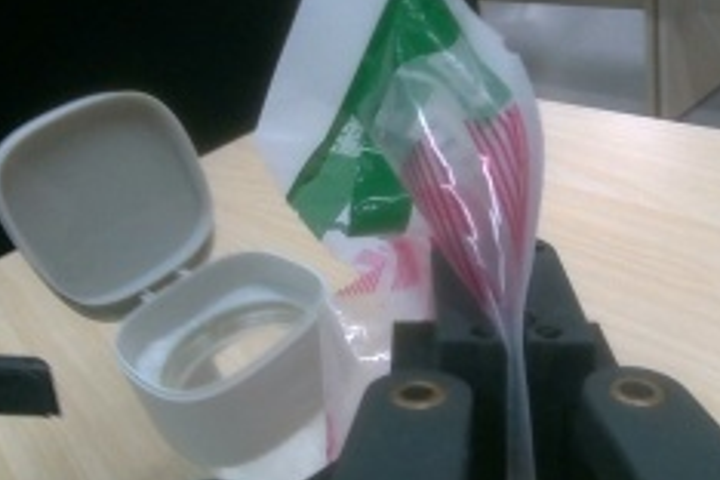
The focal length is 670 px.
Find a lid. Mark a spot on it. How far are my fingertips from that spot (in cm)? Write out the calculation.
Where the fingertips would meet: at (476, 275), depth ≈ 11.2 cm
Lid: at (100, 198), depth ≈ 25.6 cm
Ahead = object depth − fingertip depth = 25.6 − 11.2 = 14.4 cm
Right of the fingertips ≈ -13.3 cm
Down from the fingertips ≈ -2.1 cm
Distance = √(ahead² + right² + down²) = √(14.4² + (-13.3)² + (-2.1)²) = 19.7 cm
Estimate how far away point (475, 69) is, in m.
0.10
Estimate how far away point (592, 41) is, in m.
2.42
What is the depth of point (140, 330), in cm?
25.6
